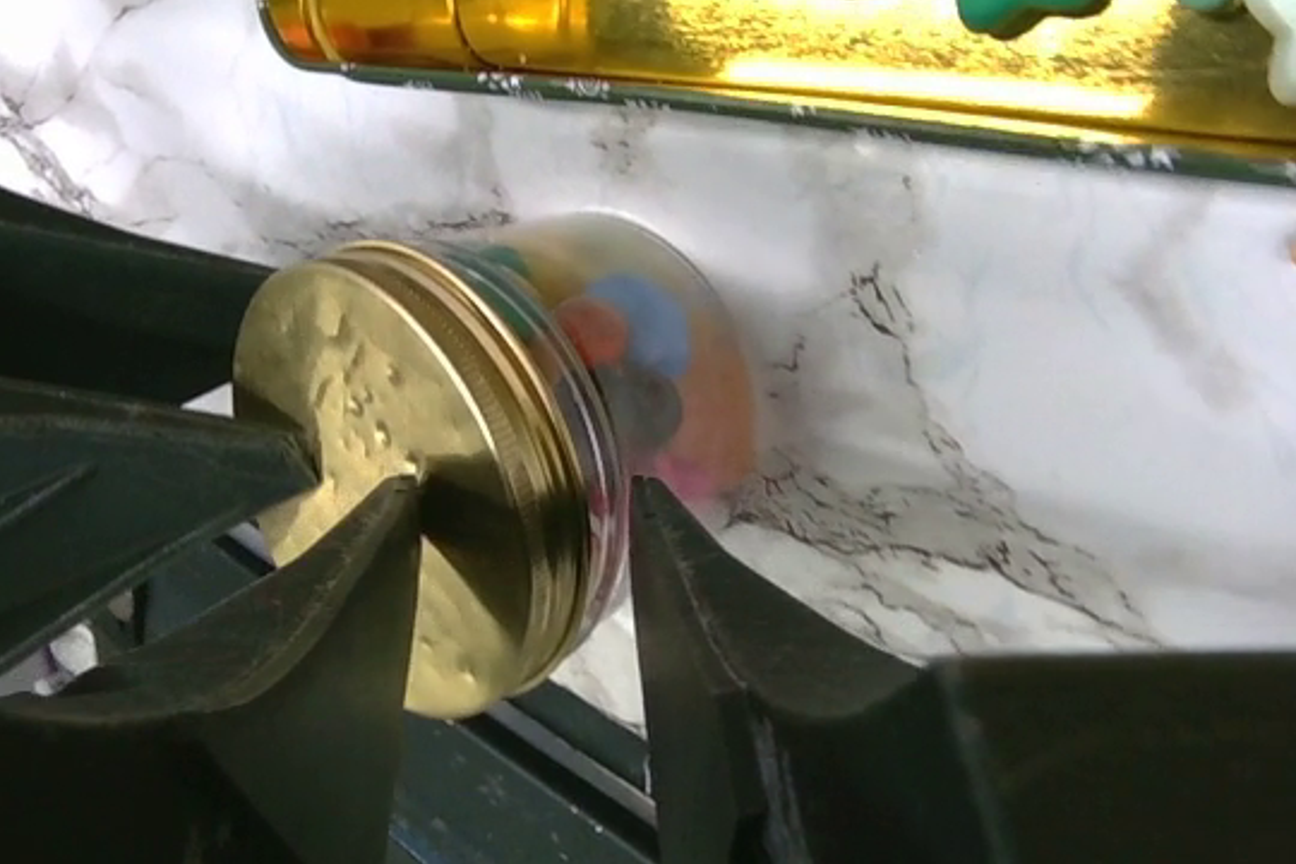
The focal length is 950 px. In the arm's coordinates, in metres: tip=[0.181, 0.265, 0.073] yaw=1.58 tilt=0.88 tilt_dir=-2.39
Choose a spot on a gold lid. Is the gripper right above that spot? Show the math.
Gold lid: at (368, 344)
Where the gripper would land: (524, 504)
Offset right in the picture ≈ -0.025 m
Offset up in the picture ≈ 0.024 m
Picture right, in the arm's axes = (cos(yaw), sin(yaw)) = (cos(1.58), sin(1.58)) = (-0.009, 1.000)
Picture up, in the arm's axes = (-sin(yaw), cos(yaw)) = (-1.000, -0.009)
Move = offset right · picture right + offset up · picture up = -0.025 · (-0.009, 1.000) + 0.024 · (-1.000, -0.009) = (-0.024, -0.025) m
Target = tip + move = (0.181, 0.265) + (-0.024, -0.025) = (0.157, 0.240) m
Distance to move = √((-0.024)² + (-0.025)²) = 0.035 m
Lined up (within 0.02 m)? 0.035 ≥ 0.02, so no
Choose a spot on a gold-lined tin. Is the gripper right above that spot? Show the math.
Gold-lined tin: at (596, 1)
Where the gripper would land: (524, 504)
Offset right in the picture ≈ -0.026 m, after correcting for the viewing angle (in raw pixels, the point is right of the landing spot)
Offset up in the picture ≈ 0.081 m
Picture right, in the arm's axes = (cos(yaw), sin(yaw)) = (cos(1.58), sin(1.58)) = (-0.009, 1.000)
Picture up, in the arm's axes = (-sin(yaw), cos(yaw)) = (-1.000, -0.009)
Move = offset right · picture right + offset up · picture up = -0.026 · (-0.009, 1.000) + 0.081 · (-1.000, -0.009) = (-0.081, -0.027) m
Target = tip + move = (0.181, 0.265) + (-0.081, -0.027) = (0.100, 0.238) m
Distance to move = √((-0.081)² + (-0.027)²) = 0.085 m
Lined up (within 0.02 m)? 0.085 ≥ 0.02, so no
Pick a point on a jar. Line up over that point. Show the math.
Jar: at (522, 368)
Where the gripper would land: (524, 504)
Offset right in the picture ≈ 0.000 m
Offset up in the picture ≈ 0.022 m
Picture right, in the arm's axes = (cos(yaw), sin(yaw)) = (cos(1.58), sin(1.58)) = (-0.009, 1.000)
Picture up, in the arm's axes = (-sin(yaw), cos(yaw)) = (-1.000, -0.009)
Move = offset right · picture right + offset up · picture up = 0.000 · (-0.009, 1.000) + 0.022 · (-1.000, -0.009) = (-0.022, 0.000) m
Target = tip + move = (0.181, 0.265) + (-0.022, 0.000) = (0.159, 0.265) m
Distance to move = √((-0.022)² + 0.000²) = 0.022 m
Already lined up (within 0.02 m)? 0.022 ≥ 0.02, so no
